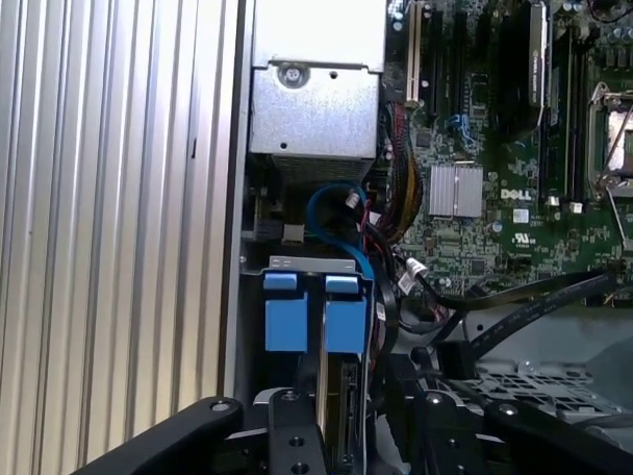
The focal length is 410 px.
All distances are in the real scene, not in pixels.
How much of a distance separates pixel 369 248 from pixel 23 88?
1.117 ft

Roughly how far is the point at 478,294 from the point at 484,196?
8.3 cm

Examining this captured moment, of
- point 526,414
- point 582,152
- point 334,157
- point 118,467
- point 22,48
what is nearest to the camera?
point 118,467

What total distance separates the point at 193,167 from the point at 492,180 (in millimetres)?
260

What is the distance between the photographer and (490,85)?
347 mm

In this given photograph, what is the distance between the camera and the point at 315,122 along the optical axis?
0.664 ft

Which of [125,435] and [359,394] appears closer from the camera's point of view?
[359,394]

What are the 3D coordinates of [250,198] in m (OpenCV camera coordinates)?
(-0.036, -0.021, 0.225)

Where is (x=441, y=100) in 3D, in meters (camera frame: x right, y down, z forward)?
(0.106, -0.116, 0.348)

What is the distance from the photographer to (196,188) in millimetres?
366

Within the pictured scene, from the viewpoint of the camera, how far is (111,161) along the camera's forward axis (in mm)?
365

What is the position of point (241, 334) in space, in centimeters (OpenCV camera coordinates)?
(-4.0, 5.2, 22.0)

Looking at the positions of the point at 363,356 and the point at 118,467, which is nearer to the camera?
the point at 118,467

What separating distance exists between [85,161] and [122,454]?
344mm

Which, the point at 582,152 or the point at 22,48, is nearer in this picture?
the point at 582,152

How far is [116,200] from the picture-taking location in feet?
1.19

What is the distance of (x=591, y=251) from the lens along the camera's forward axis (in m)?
0.35

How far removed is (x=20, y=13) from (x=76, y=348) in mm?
303

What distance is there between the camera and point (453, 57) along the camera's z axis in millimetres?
347

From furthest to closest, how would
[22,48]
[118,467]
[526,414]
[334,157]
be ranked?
[22,48]
[334,157]
[526,414]
[118,467]

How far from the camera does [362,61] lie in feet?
0.67

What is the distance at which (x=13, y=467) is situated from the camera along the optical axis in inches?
13.84

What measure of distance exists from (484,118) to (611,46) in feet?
0.41
